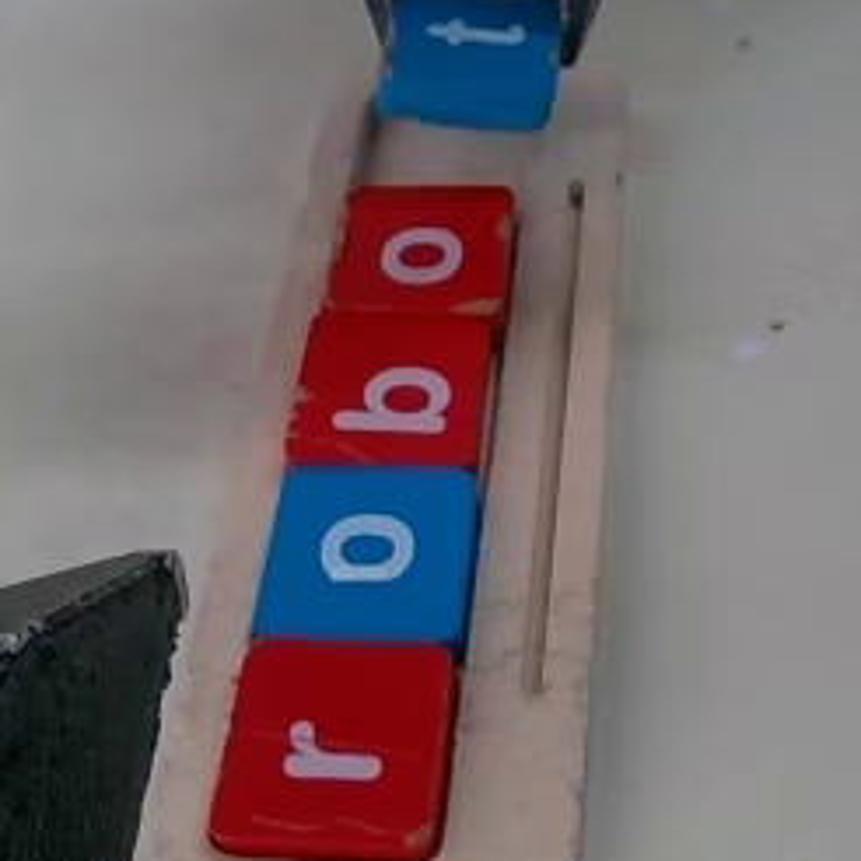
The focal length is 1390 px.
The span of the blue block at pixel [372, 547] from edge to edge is 3.1 centimeters.
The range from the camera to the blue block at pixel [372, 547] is 20.7 centimeters.
